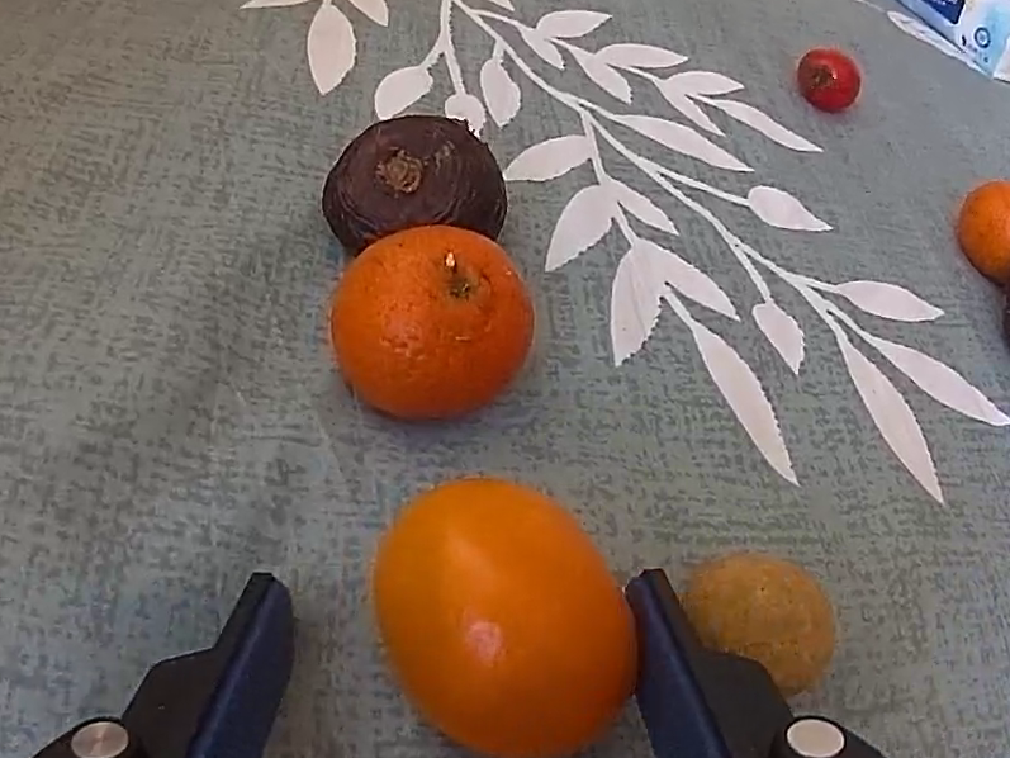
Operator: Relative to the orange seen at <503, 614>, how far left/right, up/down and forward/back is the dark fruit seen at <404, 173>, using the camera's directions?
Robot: 18 mm to the left, 78 mm up, 73 mm forward
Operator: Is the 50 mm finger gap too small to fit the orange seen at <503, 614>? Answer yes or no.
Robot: no
